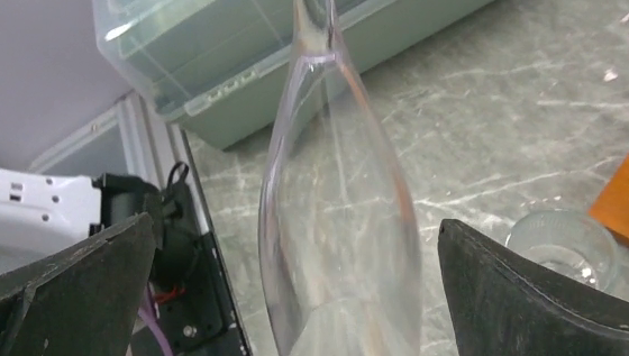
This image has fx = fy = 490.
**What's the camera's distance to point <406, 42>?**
approximately 53.9 centimetres

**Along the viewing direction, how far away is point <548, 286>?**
approximately 9.1 centimetres

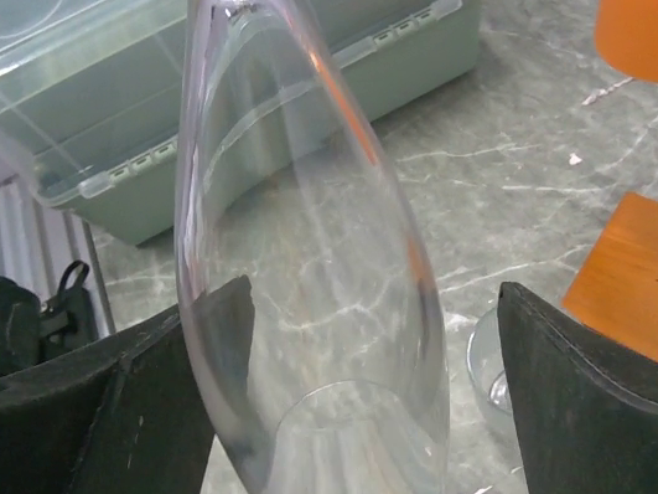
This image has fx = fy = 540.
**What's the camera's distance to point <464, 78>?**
approximately 53.8 centimetres

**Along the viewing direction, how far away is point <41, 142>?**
approximately 42.3 centimetres

